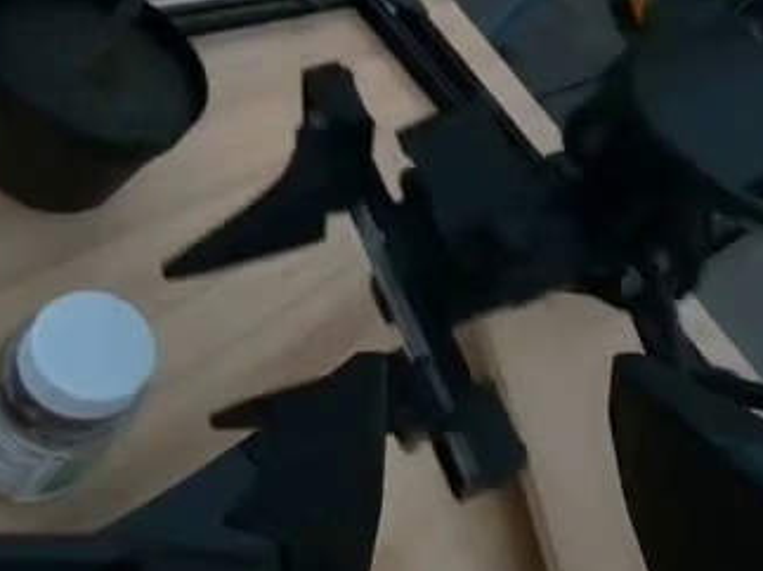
> Give your best guess for how wide the white cap near [88, 350] is. Report lengths in centimeters. Number only.
4.8
> Checking: how far is the white cap near [88, 350] from my camera right now? Report lengths in centimeters. Number only.
30.4
